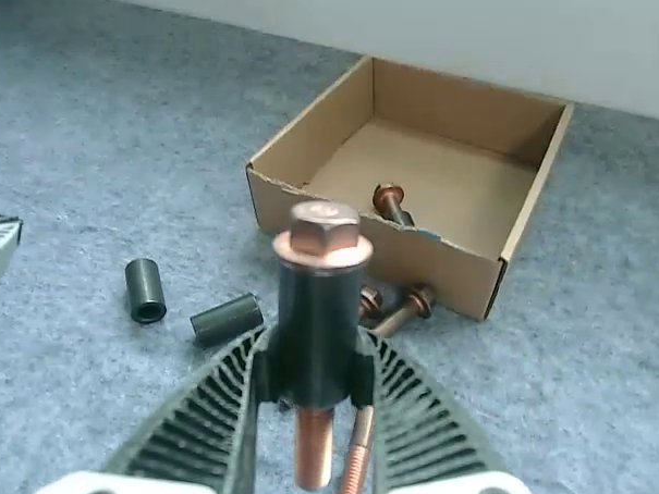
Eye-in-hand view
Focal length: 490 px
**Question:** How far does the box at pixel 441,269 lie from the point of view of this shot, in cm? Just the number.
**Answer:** 25.0

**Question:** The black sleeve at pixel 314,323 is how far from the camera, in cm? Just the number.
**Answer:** 10.4

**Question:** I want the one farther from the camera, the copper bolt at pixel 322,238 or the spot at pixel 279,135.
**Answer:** spot at pixel 279,135

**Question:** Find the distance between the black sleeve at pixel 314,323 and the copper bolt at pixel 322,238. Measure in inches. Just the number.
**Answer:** 0.8

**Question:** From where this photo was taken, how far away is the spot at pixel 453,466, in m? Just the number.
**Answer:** 0.080

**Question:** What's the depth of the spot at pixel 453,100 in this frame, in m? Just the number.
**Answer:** 0.352

